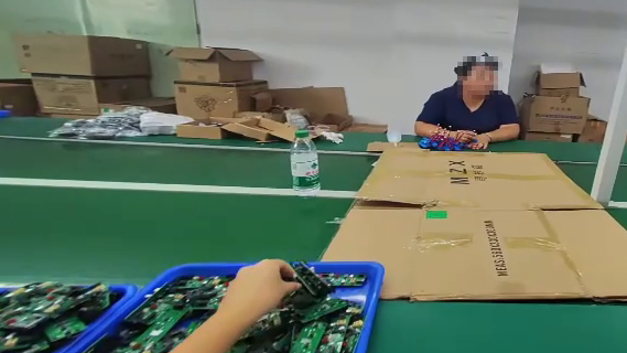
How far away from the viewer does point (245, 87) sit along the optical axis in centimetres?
347.7

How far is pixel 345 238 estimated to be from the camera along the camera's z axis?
0.814 m

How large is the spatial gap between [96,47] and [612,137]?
5212mm

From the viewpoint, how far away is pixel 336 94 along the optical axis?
385.3 centimetres

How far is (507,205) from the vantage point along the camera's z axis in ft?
2.788

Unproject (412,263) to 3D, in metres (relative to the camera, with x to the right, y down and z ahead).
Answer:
(0.179, 0.218, 0.696)

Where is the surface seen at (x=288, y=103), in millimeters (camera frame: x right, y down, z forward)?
(-268, -1012, 4013)

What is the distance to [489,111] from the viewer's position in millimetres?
1648

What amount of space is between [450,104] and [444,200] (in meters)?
0.957

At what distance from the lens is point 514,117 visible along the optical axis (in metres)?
1.674

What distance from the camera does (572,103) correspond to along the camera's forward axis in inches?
108.43

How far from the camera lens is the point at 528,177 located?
1.013 meters

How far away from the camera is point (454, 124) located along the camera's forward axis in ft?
5.544

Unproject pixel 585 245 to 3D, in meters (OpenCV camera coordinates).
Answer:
(0.541, 0.214, 0.634)
